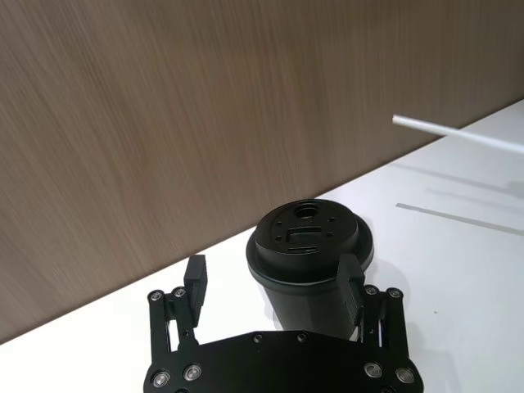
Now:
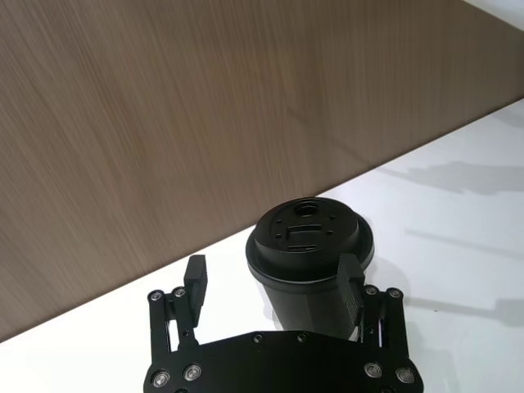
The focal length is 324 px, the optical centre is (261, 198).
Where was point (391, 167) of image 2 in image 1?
[391, 168]
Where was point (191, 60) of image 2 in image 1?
[191, 61]
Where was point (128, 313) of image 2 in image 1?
[129, 313]
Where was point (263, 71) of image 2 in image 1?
[263, 72]
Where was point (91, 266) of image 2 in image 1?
[92, 267]
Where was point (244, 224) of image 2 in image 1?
[244, 225]
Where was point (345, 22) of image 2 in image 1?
[345, 23]
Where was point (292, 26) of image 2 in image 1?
[292, 27]
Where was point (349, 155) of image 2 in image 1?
[349, 155]
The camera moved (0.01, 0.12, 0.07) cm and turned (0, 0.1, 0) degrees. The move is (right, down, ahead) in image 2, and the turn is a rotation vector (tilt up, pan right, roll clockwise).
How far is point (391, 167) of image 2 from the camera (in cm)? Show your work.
Match in image 1: (391, 168)
Lens distortion: small
Corrected for the turn = (391, 168) rotated by (0, -0.1, 0) degrees = (390, 168)
Shift in x = 390 − 391 = -1 px, too small to triangulate
Depth ≈ 47.7 cm
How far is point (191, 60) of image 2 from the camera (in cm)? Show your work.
Match in image 1: (191, 61)
Lens distortion: small
Corrected for the turn = (191, 61) rotated by (0, -0.1, 0) degrees = (190, 61)
Shift in x = 190 − 191 = -1 px, too small to triangulate
Depth ≈ 31.9 cm
